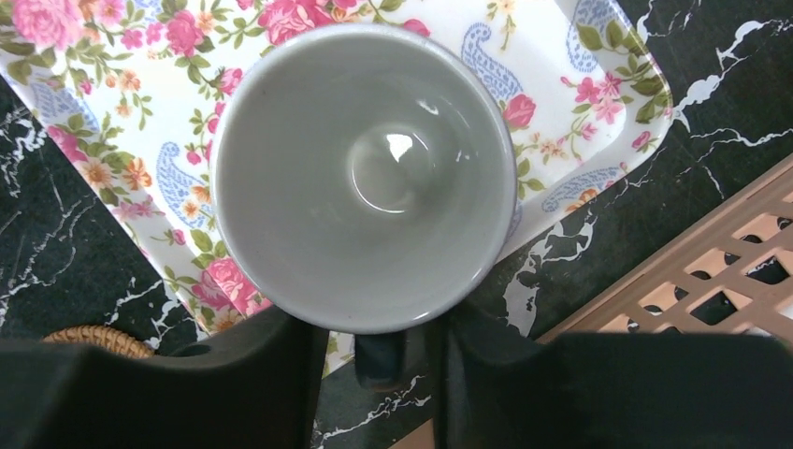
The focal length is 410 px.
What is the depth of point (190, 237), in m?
0.19
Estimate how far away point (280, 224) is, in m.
0.10
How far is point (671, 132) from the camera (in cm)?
16.5
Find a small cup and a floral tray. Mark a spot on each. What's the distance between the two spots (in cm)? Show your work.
Small cup: pixel (365, 161), depth ≈ 12.2 cm
Floral tray: pixel (124, 69), depth ≈ 18.1 cm
Offset in the image plane ≈ 12.5 cm
Depth offset = 18.1 - 12.2 = 5.9 cm
Straight-line distance = √(offset in the image plane² + depth offset²) = √(12.5² + 5.9²) = 13.8 cm
